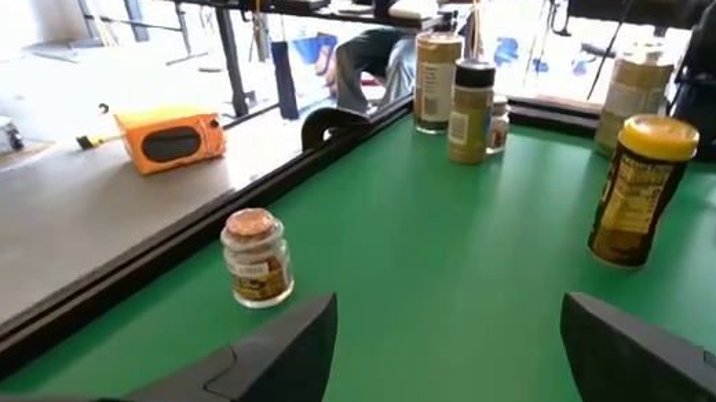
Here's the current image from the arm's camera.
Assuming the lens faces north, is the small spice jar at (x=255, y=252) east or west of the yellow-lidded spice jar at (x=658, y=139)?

west

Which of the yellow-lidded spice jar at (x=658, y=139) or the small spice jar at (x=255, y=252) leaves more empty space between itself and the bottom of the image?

the yellow-lidded spice jar

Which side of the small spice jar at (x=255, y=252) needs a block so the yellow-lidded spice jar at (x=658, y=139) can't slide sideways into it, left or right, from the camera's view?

right

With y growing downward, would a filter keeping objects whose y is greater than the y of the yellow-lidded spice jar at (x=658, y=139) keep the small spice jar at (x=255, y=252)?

yes

